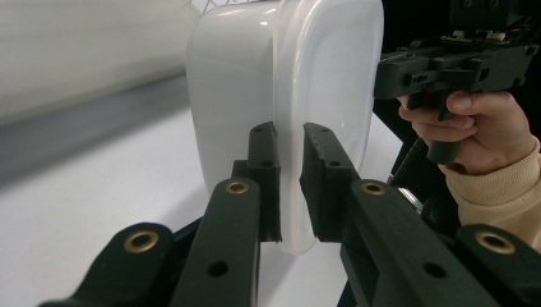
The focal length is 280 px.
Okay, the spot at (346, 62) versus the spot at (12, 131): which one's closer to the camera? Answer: The spot at (346, 62), by the look of it.
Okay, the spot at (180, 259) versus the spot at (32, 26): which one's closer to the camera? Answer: The spot at (180, 259), by the look of it.
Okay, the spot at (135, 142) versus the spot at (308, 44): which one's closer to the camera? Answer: The spot at (308, 44), by the look of it.
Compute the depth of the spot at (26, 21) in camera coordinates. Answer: 23.6 centimeters from the camera.
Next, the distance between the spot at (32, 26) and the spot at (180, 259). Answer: Roughly 28.6 centimeters.
